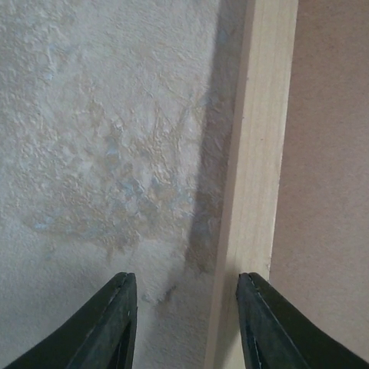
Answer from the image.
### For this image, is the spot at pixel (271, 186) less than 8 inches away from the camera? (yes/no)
Yes.

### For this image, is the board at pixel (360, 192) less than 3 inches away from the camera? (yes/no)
No.

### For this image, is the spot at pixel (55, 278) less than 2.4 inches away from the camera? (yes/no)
No.

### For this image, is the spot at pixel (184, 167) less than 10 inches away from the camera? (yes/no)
Yes.

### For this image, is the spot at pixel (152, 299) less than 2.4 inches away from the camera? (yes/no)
No.

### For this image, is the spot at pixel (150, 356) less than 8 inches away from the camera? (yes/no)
Yes.

